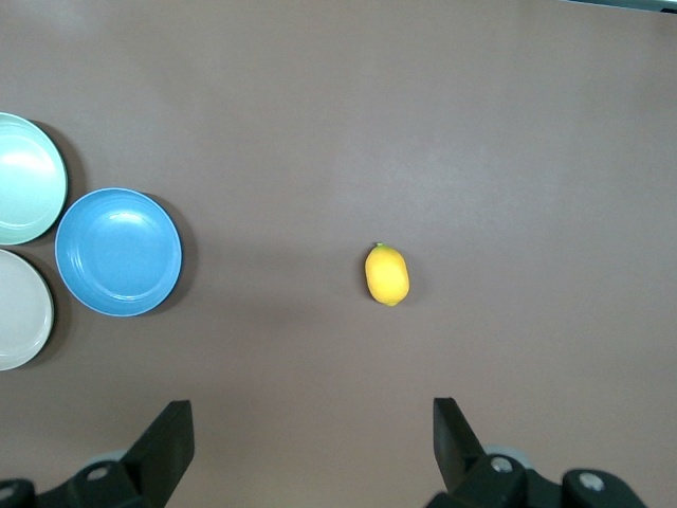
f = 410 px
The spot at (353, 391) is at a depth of 25.5 inches.
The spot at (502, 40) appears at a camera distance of 23.2 inches.
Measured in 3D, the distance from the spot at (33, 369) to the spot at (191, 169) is 16.8 inches.
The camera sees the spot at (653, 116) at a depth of 23.2 inches.
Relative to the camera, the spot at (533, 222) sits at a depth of 24.0 inches.
